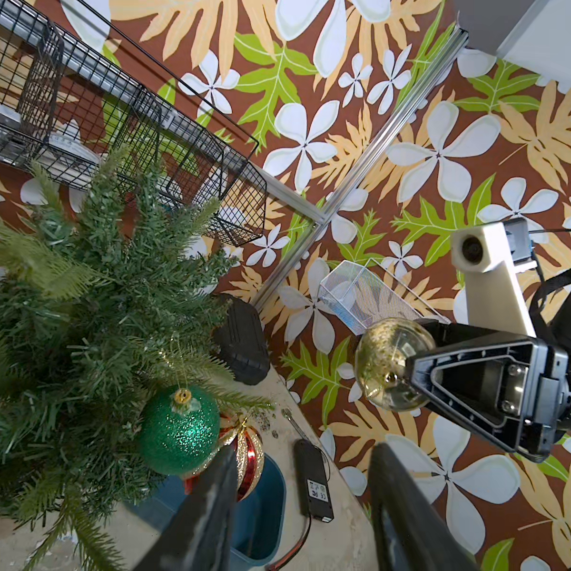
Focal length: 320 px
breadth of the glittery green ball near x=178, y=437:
5.1cm
